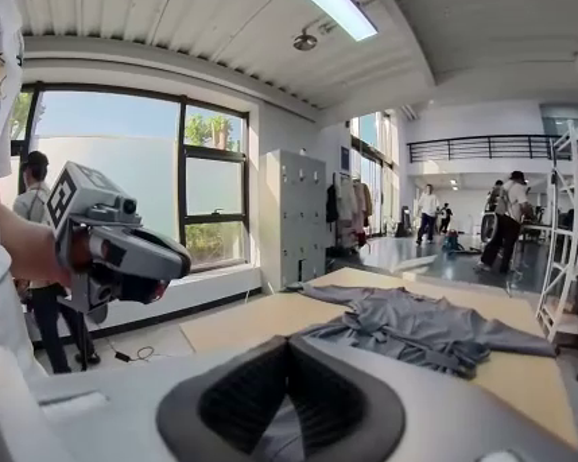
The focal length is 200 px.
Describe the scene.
A bright, spacious indoor workspace with large windows, lockers and a rack of hanging clothes. A dark grey garment lies spread on a table in front of the camera, and a hand-held gripper device is on the left. Several people are standing or walking around in the background.
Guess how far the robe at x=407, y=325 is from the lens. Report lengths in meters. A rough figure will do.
Its depth is about 0.6 meters.
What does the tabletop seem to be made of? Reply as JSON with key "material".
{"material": "wood"}
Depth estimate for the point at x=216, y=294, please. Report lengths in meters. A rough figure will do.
2.4 meters, roughly.
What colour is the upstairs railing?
Black
